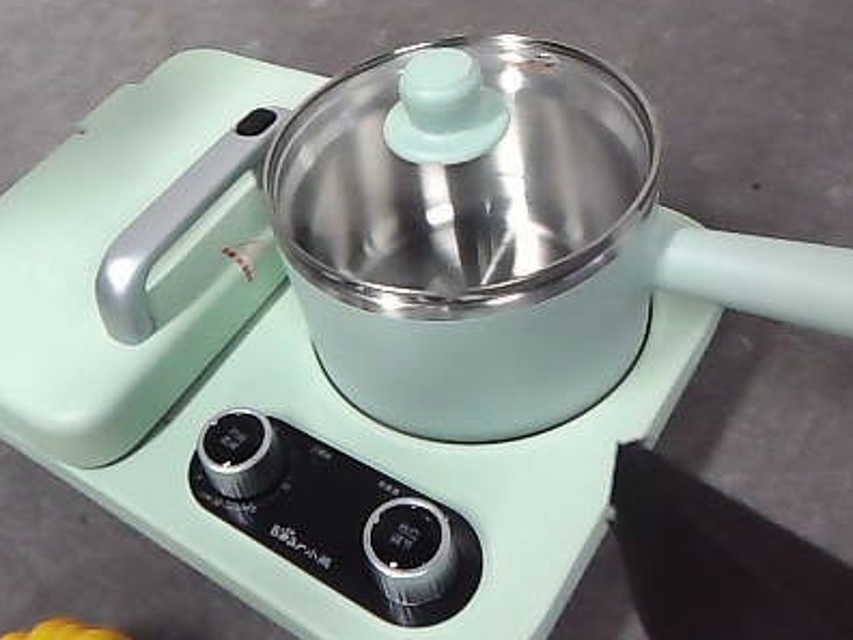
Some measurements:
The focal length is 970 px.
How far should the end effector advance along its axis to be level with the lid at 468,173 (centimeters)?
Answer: 27.7 cm
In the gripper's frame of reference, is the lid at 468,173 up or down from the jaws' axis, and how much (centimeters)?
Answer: 4.5 cm down
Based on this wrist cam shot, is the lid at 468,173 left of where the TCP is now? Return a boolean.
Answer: False
